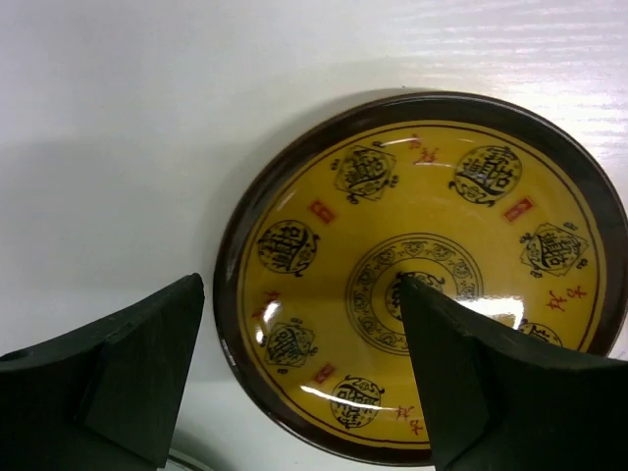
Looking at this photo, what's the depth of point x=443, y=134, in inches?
about 5.1 inches
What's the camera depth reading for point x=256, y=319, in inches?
about 6.0 inches
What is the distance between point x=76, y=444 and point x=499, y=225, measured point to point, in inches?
about 5.5 inches
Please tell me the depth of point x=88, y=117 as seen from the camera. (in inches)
about 5.4 inches
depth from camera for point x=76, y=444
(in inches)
about 2.8 inches
